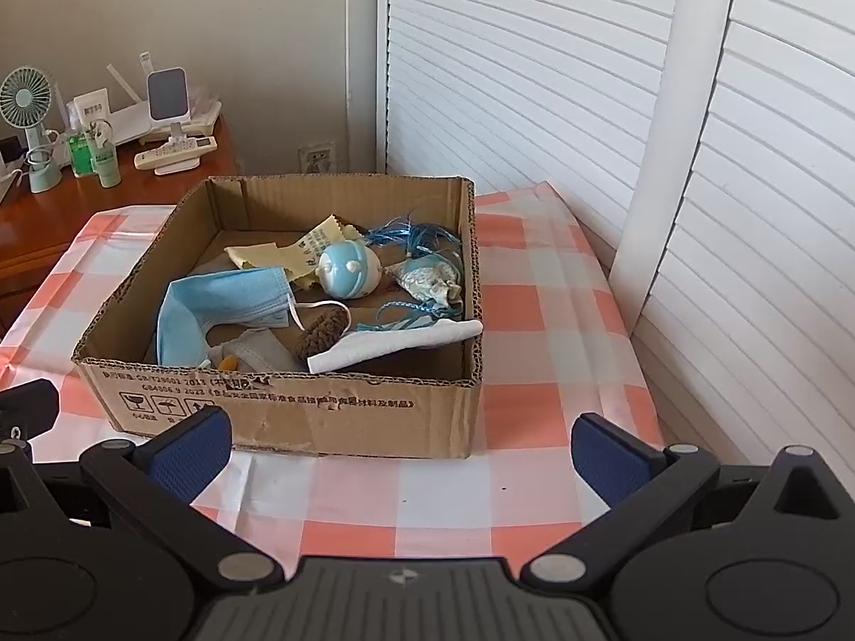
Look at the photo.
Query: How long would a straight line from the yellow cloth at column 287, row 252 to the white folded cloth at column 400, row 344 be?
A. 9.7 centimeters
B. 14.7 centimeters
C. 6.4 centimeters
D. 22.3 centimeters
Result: D
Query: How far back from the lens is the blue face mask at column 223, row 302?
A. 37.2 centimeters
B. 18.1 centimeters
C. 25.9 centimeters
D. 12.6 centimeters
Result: A
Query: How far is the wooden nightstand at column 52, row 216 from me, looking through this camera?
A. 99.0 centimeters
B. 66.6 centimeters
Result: B
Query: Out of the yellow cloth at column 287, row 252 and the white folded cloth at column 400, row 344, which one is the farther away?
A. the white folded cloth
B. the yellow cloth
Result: B
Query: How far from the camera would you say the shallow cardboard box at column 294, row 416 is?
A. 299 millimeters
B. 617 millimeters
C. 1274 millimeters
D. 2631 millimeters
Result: A
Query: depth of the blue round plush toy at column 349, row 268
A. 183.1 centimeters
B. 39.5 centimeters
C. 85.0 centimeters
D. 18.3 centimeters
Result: B
